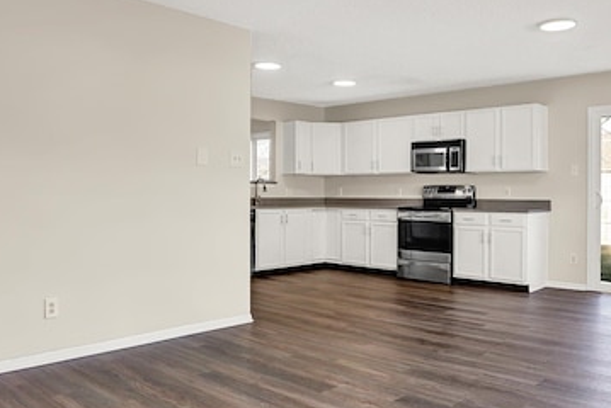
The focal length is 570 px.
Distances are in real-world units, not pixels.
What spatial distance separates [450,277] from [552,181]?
155cm

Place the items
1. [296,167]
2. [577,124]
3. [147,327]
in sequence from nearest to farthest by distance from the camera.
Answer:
[147,327] < [577,124] < [296,167]

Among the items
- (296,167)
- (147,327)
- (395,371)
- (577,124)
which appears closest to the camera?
(395,371)

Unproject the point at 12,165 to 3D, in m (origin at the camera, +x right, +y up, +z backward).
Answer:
(-1.63, 0.22, -3.32)

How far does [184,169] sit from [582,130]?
4.16 metres

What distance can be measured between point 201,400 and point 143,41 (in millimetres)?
2335

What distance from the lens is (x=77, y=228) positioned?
358 centimetres

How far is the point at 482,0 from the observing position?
3.63m

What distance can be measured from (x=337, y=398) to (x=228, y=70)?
2.56 m

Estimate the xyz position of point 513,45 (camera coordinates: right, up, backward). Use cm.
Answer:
(175, 134, -468)

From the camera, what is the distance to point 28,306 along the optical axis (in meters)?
3.41

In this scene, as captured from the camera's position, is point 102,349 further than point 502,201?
No

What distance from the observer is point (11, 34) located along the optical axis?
3.31m

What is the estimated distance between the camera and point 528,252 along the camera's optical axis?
5769 mm

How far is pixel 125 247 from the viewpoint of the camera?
3795 mm

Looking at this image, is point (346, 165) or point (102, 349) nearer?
point (102, 349)

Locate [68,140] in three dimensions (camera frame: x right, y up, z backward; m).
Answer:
(-1.41, 0.39, -3.53)

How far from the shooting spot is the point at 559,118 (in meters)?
5.99

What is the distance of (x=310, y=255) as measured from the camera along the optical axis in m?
7.70

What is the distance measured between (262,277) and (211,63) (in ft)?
11.1

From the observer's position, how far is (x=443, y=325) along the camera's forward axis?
4.38m

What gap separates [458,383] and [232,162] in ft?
7.52

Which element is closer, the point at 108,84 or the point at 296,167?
the point at 108,84
